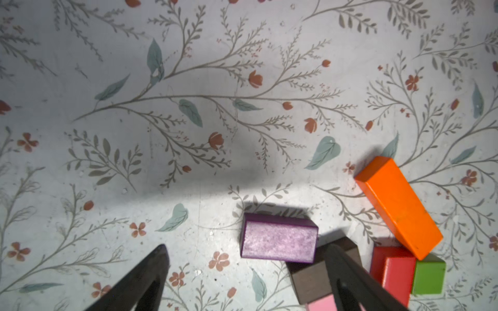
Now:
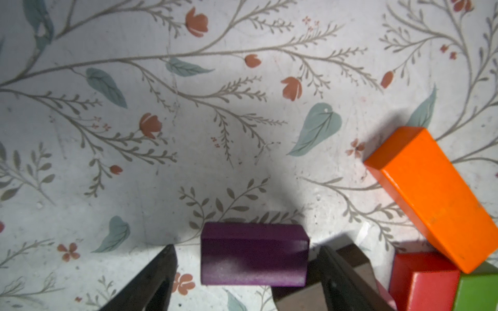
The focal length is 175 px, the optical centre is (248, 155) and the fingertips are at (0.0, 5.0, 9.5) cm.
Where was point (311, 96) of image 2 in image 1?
[322, 131]
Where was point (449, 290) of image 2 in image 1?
[409, 271]
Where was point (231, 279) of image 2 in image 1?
[263, 255]
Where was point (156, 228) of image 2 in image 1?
[207, 215]
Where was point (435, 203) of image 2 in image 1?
[399, 208]
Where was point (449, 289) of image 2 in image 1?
[409, 270]
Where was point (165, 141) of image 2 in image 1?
[224, 151]
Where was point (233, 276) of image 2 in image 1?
[264, 253]
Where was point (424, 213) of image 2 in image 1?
[392, 214]
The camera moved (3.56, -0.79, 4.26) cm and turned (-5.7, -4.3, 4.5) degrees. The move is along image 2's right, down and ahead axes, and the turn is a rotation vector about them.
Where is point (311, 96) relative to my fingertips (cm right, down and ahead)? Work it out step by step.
Match in image 1: (322, 131)
Lens distortion: small
With the camera's turn undone = (322, 131) rotated by (5.7, 4.3, -4.5) degrees = (337, 105)
Parallax in x = 337 - 311 = 26 px
Pixels from centre = 337 - 248 = 89 px
Depth = (focal length * move right - pixels from centre * move ahead) / parallax = (175 * 3.56 - 89 * 4.26) / 26 = (623 - 379.14) / 26 = 243.86 / 26 = 9.4 cm
Right of the camera ≈ 3.4 cm
Down from the camera ≈ -3.0 cm
From the fingertips = (right, down, depth) - fingertips = (3.4, -3.0, 9.4) - (0.0, 5.0, 9.5) = (3.4, -8.0, -0.1) cm
Between the fingers? no
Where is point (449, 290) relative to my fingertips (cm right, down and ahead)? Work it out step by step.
Match in image 1: (409, 271)
Lens distortion: small
With the camera's turn undone = (409, 271) rotated by (5.7, 4.3, -4.5) degrees = (433, 242)
Parallax in y = 242 - 290 = -48 px
Pixels from centre = 242 - 155 = 87 px
Depth = (focal length * move down - pixels from centre * move ahead) / parallax = (175 * (-0.79) - 87 * 4.26) / (-48) = (-138.25 - 370.62) / (-48) = -508.87 / (-48) = 10.6 cm
Right of the camera ≈ 12.3 cm
Down from the camera ≈ 7.7 cm
From the fingertips = (right, down, depth) - fingertips = (12.3, 7.7, 10.6) - (0.0, 5.0, 9.5) = (12.3, 2.7, 1.1) cm
Between the fingers? no
